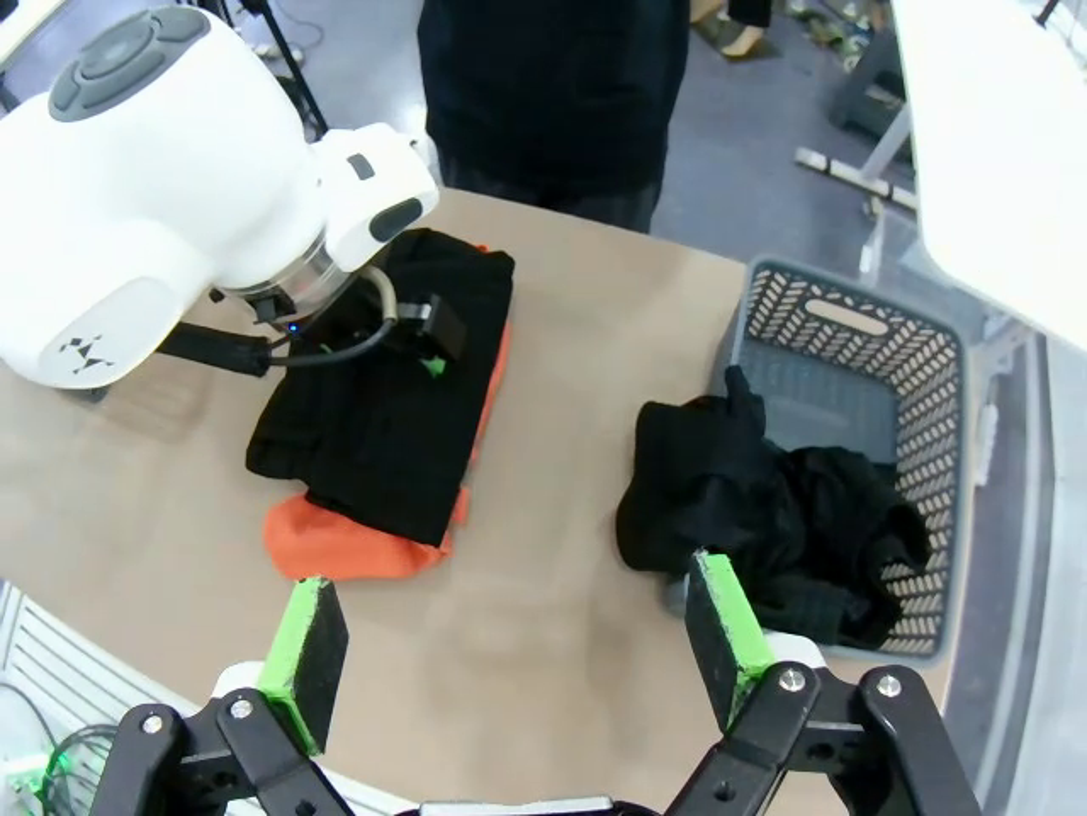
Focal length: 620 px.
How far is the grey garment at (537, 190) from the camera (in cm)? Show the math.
Actual size ≈ 30.8 cm
Opposite edges: (443, 177), (654, 207)
Size in the image = √((654 − 443)² + (207 − 177)²) = 213 px
Depth = focal length × actual size / size in the image = 620 × 30.8 / 213 = 89.7 cm
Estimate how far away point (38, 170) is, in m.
0.16
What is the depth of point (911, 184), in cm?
180.7
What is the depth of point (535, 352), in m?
0.59
